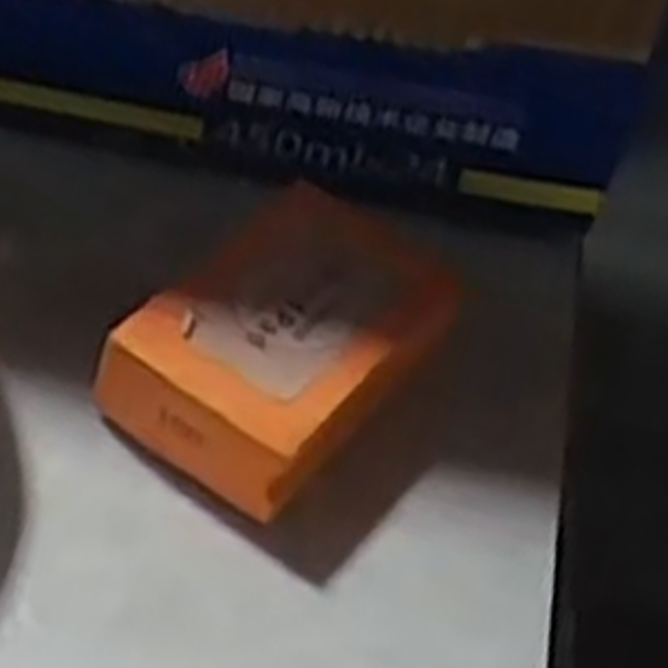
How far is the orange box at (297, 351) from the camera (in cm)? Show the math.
Edges: (384, 222), (161, 460)
Real span: about 9.0 cm
Span in pixels = sqrt((384 - 161)^2 + (460 - 222)^2) = 326 px
Focal length: about 1620 px
Depth = focal length * real span / span in pixels = 1620 * 9.0 / 326 = 44.7 cm
